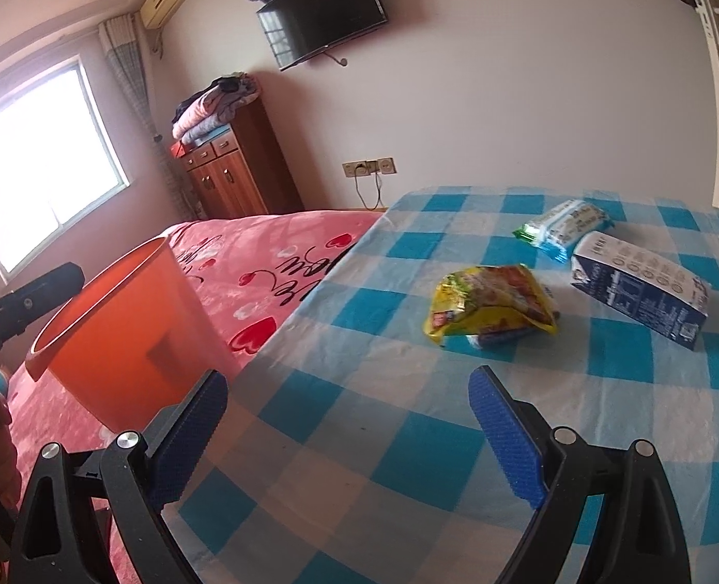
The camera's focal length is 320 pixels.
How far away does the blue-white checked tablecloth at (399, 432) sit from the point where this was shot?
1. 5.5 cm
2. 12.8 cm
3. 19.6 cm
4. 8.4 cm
3

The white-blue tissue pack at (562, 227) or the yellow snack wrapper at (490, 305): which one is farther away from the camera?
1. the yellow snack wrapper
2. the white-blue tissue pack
2

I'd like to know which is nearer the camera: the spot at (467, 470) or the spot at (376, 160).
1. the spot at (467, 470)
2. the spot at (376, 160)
1

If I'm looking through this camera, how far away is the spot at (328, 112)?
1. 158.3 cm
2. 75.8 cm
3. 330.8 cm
1

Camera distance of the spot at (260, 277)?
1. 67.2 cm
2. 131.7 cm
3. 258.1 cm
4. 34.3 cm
1

